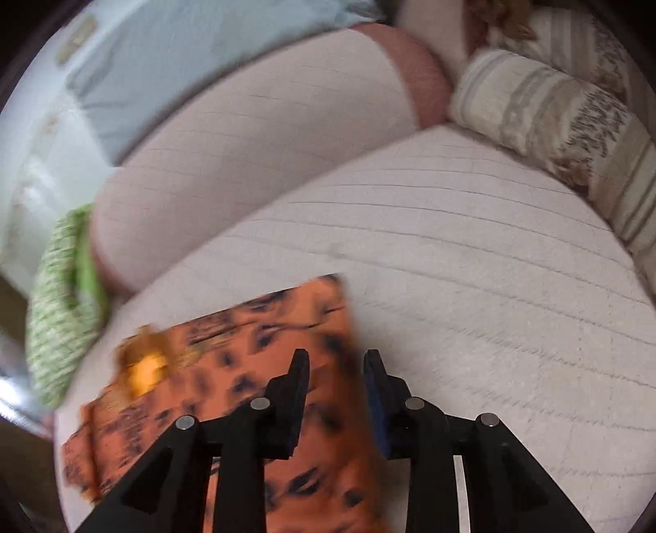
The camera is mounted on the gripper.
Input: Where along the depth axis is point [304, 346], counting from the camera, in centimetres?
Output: 15.8 centimetres
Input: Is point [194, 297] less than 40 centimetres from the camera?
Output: yes
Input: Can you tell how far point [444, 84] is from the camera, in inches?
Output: 10.4 inches
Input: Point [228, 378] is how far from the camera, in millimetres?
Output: 174 millimetres
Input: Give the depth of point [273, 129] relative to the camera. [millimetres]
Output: 292 millimetres
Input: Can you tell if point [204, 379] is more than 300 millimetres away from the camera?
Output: no
